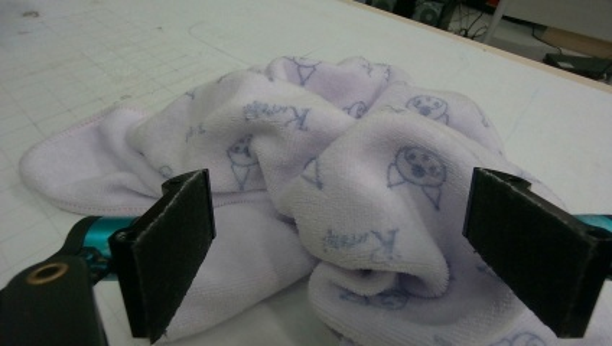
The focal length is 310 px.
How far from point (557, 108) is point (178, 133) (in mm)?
335

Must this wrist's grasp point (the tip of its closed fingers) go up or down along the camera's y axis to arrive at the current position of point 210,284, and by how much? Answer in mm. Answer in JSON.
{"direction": "down", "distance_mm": 38}

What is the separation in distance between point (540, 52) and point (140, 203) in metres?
2.183

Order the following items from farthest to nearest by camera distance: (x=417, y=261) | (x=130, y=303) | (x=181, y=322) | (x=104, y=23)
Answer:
(x=104, y=23), (x=181, y=322), (x=417, y=261), (x=130, y=303)

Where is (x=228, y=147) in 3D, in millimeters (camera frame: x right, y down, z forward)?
(-35, -12, 145)

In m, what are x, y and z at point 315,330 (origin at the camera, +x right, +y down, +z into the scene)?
(0.005, 0.073, 0.145)

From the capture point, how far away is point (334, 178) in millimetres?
114

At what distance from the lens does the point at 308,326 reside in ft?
0.480

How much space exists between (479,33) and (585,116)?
1841mm

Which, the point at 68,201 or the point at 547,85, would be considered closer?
the point at 68,201

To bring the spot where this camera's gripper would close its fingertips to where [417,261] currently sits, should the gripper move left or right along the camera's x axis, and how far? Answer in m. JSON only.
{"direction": "right", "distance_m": 0.024}

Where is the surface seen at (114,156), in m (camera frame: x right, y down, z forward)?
(-0.118, -0.011, 0.194)

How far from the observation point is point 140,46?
321 millimetres

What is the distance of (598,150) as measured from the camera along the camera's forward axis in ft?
0.830

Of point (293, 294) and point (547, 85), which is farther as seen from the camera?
point (547, 85)

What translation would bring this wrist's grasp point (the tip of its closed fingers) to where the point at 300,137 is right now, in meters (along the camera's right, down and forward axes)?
(-0.011, -0.023, 0.019)

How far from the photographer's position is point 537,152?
247 millimetres

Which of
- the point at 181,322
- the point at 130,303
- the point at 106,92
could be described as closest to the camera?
the point at 130,303

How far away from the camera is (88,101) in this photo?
0.250 metres

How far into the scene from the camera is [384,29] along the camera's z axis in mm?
397

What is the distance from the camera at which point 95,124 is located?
208 millimetres

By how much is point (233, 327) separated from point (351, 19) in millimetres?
394

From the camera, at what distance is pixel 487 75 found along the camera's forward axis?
33.1 cm

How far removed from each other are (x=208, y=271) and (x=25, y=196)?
0.135 metres

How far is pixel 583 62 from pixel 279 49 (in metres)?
1.974

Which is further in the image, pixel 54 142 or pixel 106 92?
pixel 106 92

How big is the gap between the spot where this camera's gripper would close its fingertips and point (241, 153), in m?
0.054
